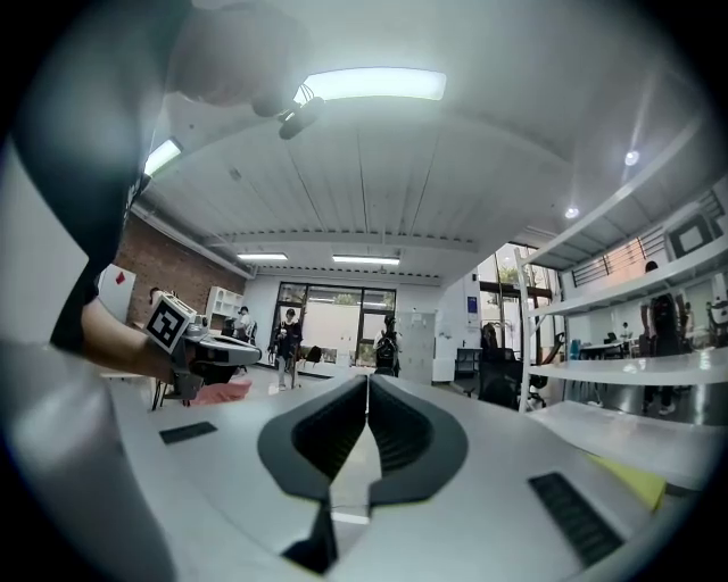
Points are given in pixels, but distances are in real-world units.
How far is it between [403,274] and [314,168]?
11.238ft

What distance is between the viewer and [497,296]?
4.381 metres

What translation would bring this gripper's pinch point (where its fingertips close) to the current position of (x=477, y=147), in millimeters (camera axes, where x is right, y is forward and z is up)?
(1015, 1017, 1392)

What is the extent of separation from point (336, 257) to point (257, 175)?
174.9 cm

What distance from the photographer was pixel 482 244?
98.20 inches

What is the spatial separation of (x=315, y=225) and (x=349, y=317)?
102.45 inches

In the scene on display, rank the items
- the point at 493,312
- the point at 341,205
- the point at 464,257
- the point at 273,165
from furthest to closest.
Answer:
the point at 493,312 > the point at 464,257 > the point at 341,205 > the point at 273,165

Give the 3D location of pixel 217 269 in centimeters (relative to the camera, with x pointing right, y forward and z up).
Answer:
(-398.3, 371.2, 61.8)

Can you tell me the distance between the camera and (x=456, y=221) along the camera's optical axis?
2.213 meters

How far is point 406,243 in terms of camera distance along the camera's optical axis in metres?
2.705

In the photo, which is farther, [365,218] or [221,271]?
[221,271]

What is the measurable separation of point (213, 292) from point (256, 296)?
4.077ft

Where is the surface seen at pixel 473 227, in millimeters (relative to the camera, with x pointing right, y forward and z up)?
(1626, 2281, 996)

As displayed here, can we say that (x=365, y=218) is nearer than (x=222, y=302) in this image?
Yes

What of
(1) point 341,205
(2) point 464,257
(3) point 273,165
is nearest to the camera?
(3) point 273,165

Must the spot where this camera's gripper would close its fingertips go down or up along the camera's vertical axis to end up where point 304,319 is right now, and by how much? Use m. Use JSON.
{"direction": "down", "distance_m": 0.688}

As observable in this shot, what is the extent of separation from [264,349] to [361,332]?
271.8 centimetres

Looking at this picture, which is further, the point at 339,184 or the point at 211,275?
the point at 211,275

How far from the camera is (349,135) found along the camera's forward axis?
121.9cm

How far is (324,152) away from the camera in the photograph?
55.00 inches

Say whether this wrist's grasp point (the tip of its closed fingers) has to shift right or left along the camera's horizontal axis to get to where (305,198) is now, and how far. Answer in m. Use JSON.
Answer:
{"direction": "left", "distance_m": 0.817}

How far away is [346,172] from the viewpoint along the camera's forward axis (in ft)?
5.364

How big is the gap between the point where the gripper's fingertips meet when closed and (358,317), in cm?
445.2

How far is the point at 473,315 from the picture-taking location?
4.179 m

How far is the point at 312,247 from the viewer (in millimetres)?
3439

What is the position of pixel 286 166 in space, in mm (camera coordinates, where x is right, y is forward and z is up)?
(-897, 1542, 1404)

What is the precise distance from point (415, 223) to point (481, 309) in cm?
347.3
